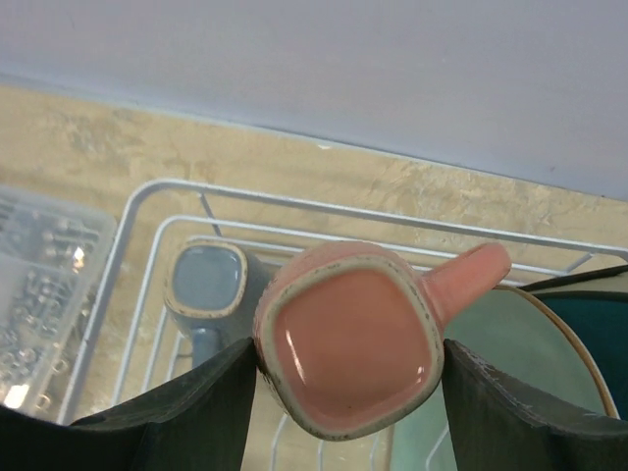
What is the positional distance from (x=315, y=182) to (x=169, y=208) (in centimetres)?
12.5

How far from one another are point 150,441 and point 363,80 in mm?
305

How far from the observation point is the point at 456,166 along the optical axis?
38.5 centimetres

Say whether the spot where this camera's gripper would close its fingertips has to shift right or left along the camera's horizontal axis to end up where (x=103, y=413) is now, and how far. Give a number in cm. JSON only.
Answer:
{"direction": "left", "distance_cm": 5.1}

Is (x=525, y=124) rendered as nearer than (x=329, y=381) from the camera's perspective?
No

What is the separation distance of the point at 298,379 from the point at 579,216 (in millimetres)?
352

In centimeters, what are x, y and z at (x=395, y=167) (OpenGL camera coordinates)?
(7.5, 6.2, -38.2)

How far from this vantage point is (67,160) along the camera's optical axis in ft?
1.263

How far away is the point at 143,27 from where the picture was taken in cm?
32.3

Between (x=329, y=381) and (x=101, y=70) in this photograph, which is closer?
(x=329, y=381)

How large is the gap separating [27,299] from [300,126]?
10.12 inches

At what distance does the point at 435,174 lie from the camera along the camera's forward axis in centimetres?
37.9

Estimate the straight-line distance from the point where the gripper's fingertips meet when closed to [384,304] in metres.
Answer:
0.029

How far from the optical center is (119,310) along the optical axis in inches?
13.54

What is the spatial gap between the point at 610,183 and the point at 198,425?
0.412 m

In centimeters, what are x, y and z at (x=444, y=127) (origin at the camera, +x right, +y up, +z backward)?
(11.2, 9.2, -35.3)

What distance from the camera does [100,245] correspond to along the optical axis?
0.327m

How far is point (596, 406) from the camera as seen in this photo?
0.142 meters

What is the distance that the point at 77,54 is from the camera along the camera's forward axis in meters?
0.374

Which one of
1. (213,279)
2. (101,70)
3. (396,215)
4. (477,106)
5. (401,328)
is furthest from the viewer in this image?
(101,70)

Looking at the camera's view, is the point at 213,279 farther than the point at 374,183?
No

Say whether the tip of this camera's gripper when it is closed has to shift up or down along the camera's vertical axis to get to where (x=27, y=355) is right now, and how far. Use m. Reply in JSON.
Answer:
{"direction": "down", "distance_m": 0.049}

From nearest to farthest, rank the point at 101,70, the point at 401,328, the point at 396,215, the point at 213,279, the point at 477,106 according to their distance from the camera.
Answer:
the point at 401,328
the point at 213,279
the point at 477,106
the point at 396,215
the point at 101,70

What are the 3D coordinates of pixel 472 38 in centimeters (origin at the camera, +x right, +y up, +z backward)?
(10.0, 12.5, -26.1)

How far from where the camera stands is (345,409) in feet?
0.400

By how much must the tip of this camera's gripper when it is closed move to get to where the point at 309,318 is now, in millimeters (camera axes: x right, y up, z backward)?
(-14, 14, 22)

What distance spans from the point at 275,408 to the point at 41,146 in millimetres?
298
